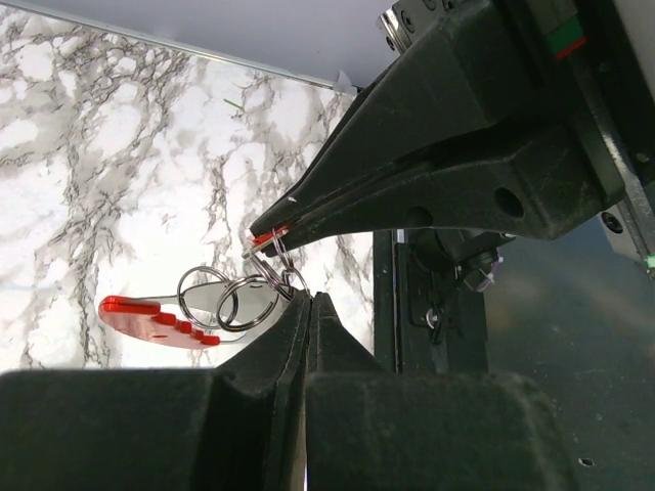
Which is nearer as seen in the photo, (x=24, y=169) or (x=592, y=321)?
(x=24, y=169)

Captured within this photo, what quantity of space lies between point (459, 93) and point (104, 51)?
0.576 metres

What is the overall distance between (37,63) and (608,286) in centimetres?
85.8

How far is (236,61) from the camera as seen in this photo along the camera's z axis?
1.859 feet

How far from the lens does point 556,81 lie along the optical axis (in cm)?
7.2

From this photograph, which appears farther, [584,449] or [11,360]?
[584,449]

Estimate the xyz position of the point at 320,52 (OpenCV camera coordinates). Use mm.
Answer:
(-14, -298, 601)

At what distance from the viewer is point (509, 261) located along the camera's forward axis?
1.934 ft

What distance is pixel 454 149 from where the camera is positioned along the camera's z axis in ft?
0.315

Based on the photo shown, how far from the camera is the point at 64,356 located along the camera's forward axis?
1.250 feet

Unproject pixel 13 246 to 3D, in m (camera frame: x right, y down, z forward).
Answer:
(-0.320, -0.004, 0.400)

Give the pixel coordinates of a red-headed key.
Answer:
[154, 319]

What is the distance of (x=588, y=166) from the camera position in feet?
0.253

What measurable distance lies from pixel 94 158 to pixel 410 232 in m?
0.401

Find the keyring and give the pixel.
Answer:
[246, 297]

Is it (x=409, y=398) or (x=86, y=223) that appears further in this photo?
(x=86, y=223)

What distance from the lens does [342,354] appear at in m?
0.087

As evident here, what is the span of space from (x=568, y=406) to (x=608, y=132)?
1.905ft

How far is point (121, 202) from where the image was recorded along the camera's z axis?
1.469 ft
